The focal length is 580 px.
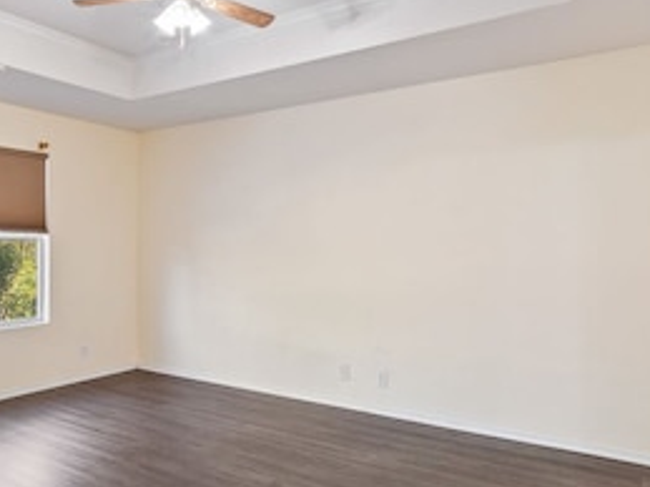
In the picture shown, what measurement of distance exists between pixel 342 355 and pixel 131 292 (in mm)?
2476

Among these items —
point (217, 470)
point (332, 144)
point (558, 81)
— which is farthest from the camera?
point (332, 144)

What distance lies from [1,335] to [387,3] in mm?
3970

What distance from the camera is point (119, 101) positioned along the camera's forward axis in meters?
4.58

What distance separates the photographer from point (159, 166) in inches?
227

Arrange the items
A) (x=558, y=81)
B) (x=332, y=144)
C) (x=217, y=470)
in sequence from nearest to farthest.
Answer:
(x=217, y=470), (x=558, y=81), (x=332, y=144)

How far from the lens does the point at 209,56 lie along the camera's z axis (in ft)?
13.6

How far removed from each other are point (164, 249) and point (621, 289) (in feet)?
13.0

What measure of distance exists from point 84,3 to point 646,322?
3.65 metres

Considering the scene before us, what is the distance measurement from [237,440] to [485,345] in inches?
72.3

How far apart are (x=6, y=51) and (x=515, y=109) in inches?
135

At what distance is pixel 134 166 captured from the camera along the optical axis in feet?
19.3

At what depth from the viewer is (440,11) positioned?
3299mm

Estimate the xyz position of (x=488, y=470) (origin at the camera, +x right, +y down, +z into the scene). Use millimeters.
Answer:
(905, 1319, 3520)

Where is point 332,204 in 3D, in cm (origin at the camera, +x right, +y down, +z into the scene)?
(1, -33, 478)

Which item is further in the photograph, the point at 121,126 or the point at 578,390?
the point at 121,126

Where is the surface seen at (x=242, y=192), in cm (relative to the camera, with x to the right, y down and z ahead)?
(-82, -49, 525)

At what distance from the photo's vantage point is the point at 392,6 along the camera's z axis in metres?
3.45

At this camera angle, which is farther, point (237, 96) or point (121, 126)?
point (121, 126)

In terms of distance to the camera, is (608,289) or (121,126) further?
(121,126)

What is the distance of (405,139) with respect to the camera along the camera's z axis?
4471mm

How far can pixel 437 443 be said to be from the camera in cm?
397

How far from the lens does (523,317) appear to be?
406 cm
